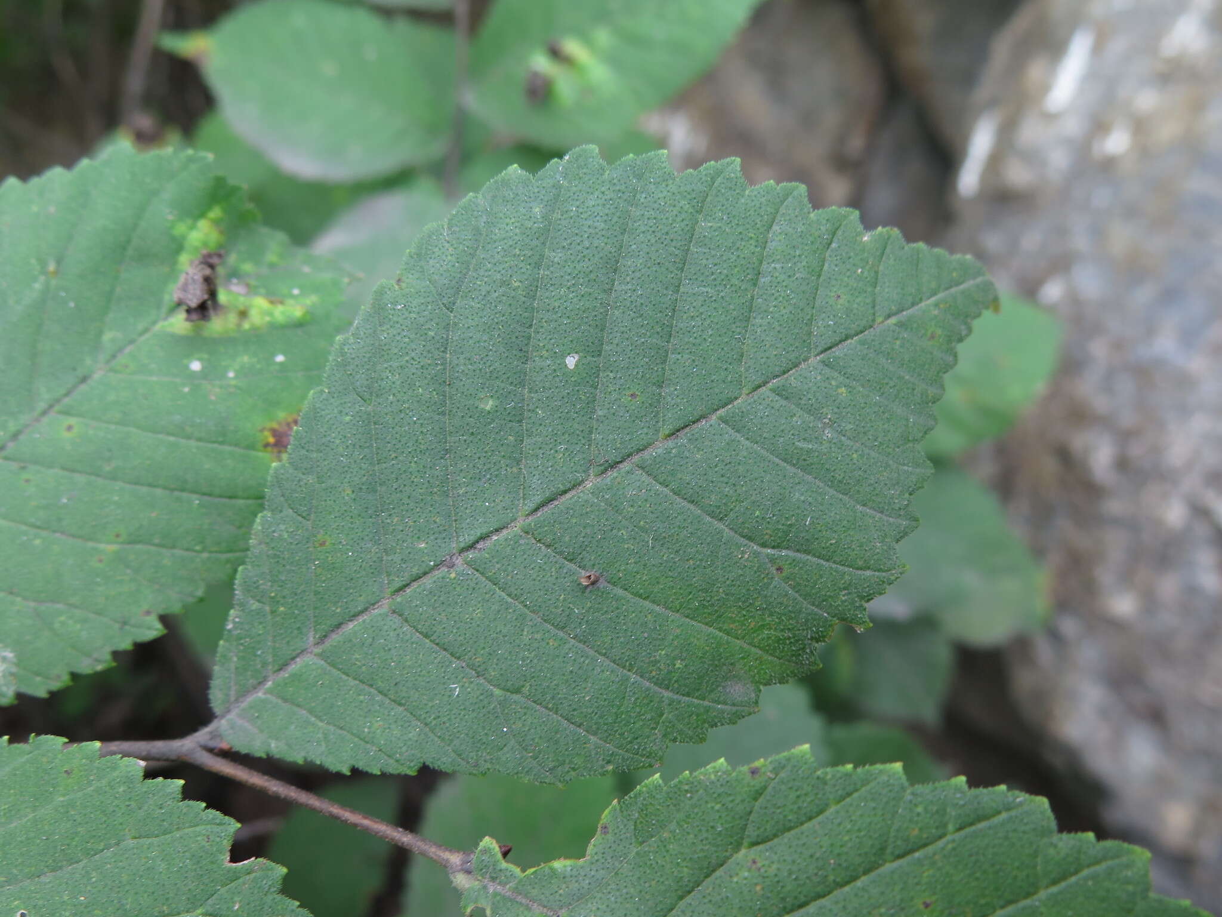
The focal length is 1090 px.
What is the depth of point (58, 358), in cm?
9.1
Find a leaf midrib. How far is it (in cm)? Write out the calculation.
Pixel: (557, 501)
Edges: (197, 734), (985, 275)
Size in the image = √((985 − 197)² + (734 − 275)²) = 912 px
Real size ≈ 7.0 cm
Depth = focal length × real size ÷ size in the image = 1090 × 7.0 ÷ 912 = 8.4 cm
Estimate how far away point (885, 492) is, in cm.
8.0
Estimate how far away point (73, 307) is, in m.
0.091
